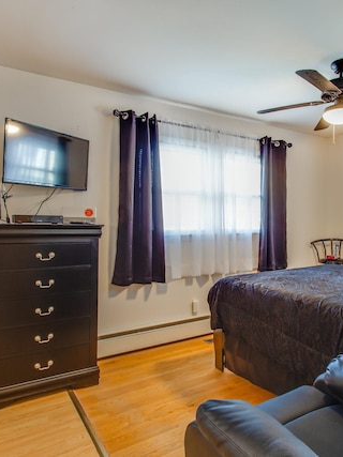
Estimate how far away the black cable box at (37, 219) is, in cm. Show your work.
Edge pixels: (11, 218), (63, 219)
Actual span ≈ 37.5 cm
Span in the image = √((63 - 11)² + (219 - 218)²) = 52 px
Focal length ≈ 330 px
Depth = focal length × actual span / span in the image = 330 × 37.5 / 52 = 238.0 cm
